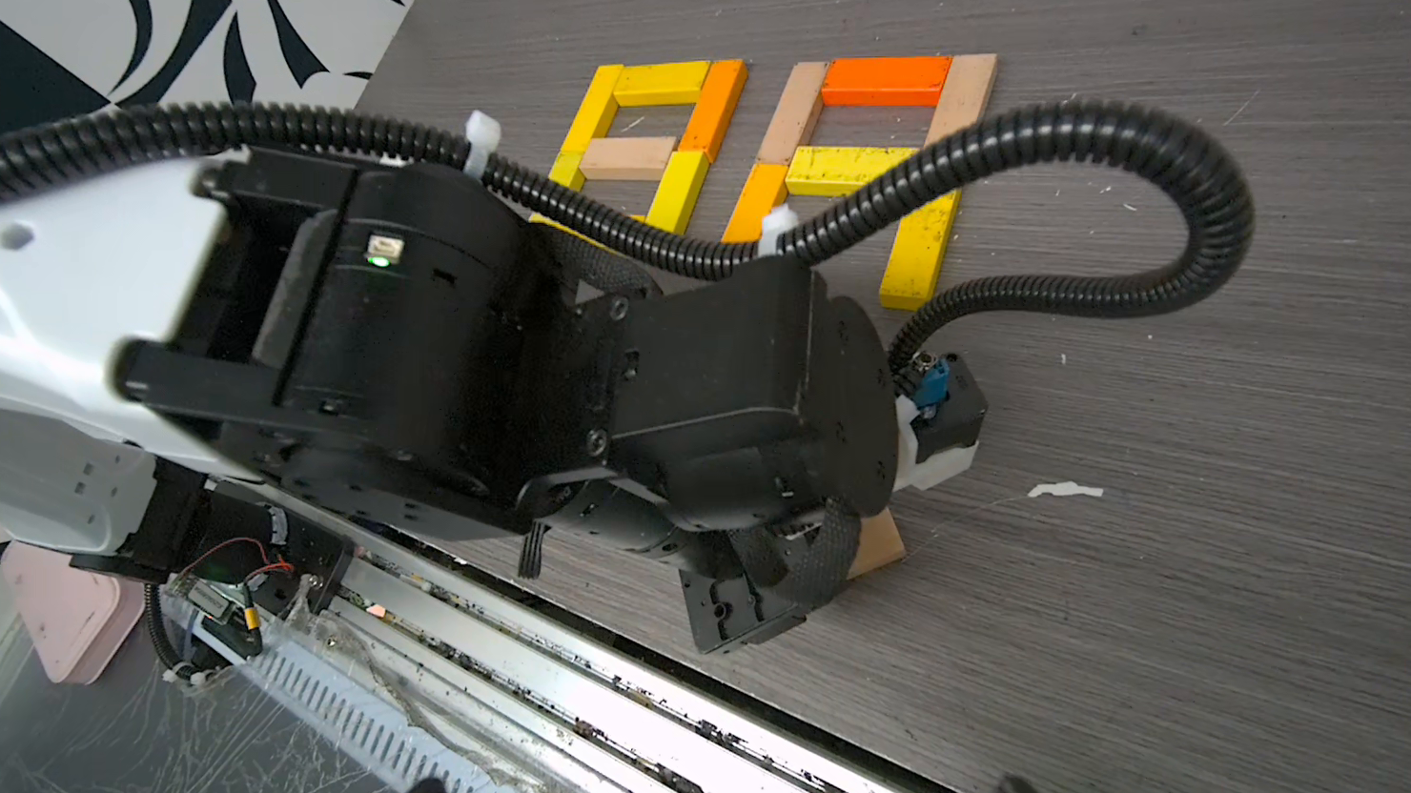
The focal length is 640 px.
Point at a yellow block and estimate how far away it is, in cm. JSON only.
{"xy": [652, 86], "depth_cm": 54.5}
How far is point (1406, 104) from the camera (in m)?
0.324
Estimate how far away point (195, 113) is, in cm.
16.3
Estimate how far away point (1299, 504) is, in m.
0.289
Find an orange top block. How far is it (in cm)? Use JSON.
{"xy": [881, 82], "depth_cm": 45.0}
